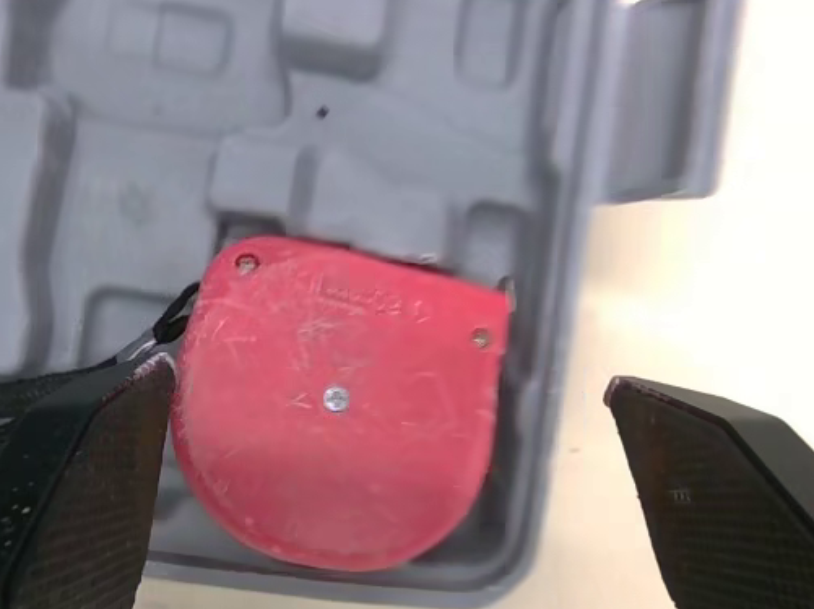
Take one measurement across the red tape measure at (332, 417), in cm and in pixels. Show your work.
Real span ≈ 5.5 cm
Edges: (308, 566), (360, 252)
Span in pixels = √((360 - 308)² + (566 - 252)²) = 318 px
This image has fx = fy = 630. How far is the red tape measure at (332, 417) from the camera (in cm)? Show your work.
Depth = focal length · real span / span in pixels = 630 · 5.5 / 318 = 10.9 cm
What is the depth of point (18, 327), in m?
0.118
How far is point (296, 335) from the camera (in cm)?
11.0
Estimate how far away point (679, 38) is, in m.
0.113
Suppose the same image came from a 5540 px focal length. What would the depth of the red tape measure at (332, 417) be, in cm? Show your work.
Depth = focal length · real span / span in pixels = 5540 · 5.5 / 318 = 95.8 cm
